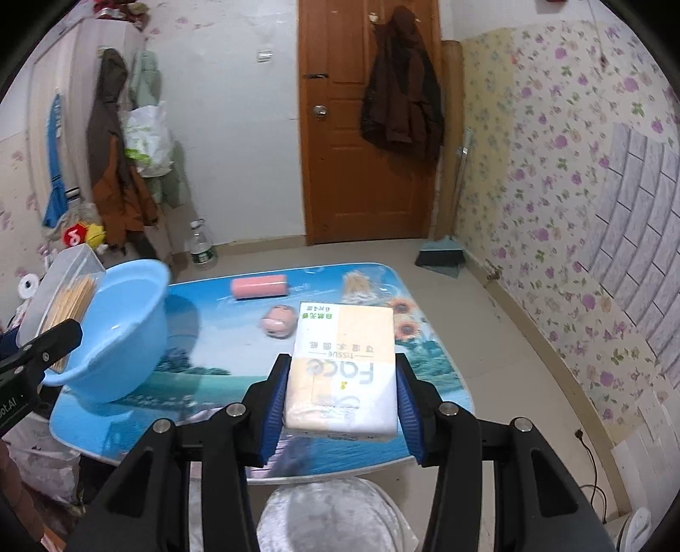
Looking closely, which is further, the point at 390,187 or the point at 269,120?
the point at 390,187

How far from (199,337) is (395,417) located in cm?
32.0

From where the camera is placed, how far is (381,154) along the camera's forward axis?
1450mm

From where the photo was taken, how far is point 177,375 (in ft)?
0.87

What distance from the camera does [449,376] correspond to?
27.1 centimetres

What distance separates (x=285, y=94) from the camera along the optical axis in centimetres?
114.9

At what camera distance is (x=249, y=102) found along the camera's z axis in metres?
1.14

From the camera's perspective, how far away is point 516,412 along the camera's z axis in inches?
28.43

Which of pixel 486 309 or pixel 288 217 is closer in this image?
pixel 486 309

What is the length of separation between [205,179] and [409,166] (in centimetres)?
131.4

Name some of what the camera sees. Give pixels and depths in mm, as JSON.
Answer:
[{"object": "pink cylinder", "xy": [259, 287], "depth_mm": 389}, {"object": "soft tissue pack", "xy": [344, 370], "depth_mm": 104}]

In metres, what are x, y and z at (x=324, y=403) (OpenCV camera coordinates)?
(-0.007, 0.044, 0.095)

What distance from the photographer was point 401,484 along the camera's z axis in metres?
0.58

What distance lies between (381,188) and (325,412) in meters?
1.68

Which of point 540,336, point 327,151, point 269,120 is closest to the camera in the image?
point 540,336

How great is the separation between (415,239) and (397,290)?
152.8 centimetres

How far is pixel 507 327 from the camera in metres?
1.08

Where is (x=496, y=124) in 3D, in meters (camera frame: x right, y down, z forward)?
(0.813, -0.876, 0.970)
